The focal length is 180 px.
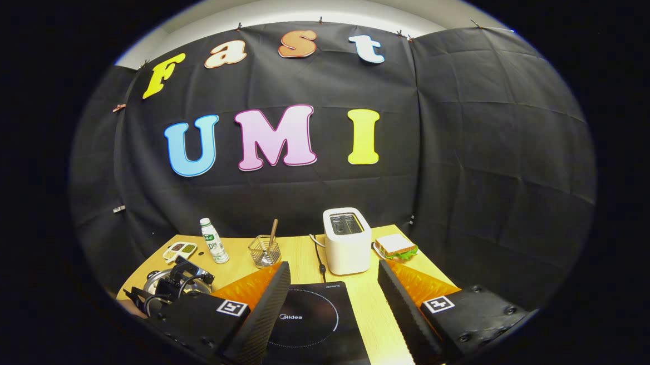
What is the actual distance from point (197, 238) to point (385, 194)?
3.498 feet

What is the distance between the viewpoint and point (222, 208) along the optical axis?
0.801 metres

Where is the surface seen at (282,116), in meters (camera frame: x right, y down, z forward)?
(-0.209, -0.365, 0.794)

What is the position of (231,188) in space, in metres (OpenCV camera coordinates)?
(-0.467, 0.033, 0.797)

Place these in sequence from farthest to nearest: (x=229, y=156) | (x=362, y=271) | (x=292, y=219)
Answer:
1. (x=292, y=219)
2. (x=229, y=156)
3. (x=362, y=271)

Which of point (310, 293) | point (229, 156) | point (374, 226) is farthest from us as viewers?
point (374, 226)

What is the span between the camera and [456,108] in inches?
26.41

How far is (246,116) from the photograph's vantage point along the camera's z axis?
750 millimetres

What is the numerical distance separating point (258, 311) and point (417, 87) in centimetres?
131.1

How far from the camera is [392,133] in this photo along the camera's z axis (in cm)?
91.7

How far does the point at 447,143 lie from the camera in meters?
0.777

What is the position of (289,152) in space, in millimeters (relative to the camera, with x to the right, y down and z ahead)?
(-172, -163, 827)

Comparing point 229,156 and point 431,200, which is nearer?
point 229,156

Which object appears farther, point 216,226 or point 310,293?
point 216,226

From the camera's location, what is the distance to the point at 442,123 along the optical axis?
30.73 inches

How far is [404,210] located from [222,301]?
3.661ft

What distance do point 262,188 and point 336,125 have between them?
1.681 feet

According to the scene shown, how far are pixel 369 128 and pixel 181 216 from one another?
116.6 cm

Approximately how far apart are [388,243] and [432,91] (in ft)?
3.230

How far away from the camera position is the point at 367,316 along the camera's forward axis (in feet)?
0.986

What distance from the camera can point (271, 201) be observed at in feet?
2.797

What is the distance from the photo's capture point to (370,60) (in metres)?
0.814

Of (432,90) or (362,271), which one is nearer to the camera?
(362,271)
